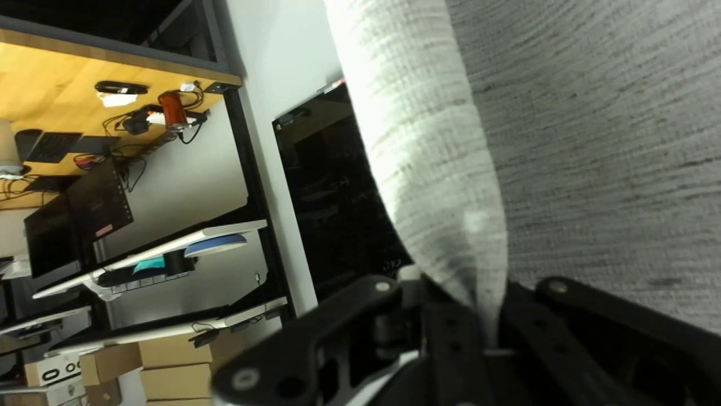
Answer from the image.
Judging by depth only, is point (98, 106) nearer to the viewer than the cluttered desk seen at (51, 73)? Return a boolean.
false
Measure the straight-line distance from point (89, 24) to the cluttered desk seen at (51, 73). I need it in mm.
about 697 mm
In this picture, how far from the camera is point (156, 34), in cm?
about 241.1 cm
